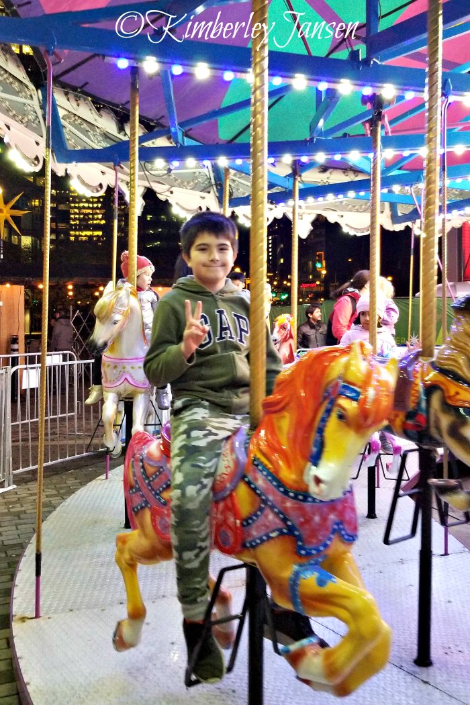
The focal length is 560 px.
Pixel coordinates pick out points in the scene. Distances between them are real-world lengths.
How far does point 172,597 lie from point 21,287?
28.4 feet

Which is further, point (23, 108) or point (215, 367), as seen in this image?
point (23, 108)

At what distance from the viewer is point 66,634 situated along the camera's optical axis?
2.16 m

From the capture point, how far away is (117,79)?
464 cm

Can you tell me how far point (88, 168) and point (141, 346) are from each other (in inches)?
100

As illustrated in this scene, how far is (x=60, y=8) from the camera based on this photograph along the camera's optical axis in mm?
3684

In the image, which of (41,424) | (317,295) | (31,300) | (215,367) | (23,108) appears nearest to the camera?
(215,367)

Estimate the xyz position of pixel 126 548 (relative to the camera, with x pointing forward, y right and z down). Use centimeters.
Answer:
(181, -35, 64)

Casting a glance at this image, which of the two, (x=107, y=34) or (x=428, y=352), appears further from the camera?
(x=107, y=34)

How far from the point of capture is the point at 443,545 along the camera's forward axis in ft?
10.0

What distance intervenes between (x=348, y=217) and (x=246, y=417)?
6.19 metres

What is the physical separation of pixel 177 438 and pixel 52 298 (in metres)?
15.6

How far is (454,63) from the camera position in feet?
15.7

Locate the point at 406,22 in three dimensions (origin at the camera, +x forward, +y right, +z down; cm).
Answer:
(279, 86, -165)

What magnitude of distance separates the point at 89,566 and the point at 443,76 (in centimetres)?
326

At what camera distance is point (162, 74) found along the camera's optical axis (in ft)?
11.3

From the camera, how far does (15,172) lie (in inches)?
535

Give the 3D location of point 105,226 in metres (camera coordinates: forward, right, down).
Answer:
(17.02, -3.97, -3.84)

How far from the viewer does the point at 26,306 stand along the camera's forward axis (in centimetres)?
1400

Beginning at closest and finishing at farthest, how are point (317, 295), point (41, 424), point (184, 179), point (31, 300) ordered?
point (41, 424) → point (184, 179) → point (31, 300) → point (317, 295)

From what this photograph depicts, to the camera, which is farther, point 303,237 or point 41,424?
point 303,237

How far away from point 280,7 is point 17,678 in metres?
4.51

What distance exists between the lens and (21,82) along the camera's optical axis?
170 inches
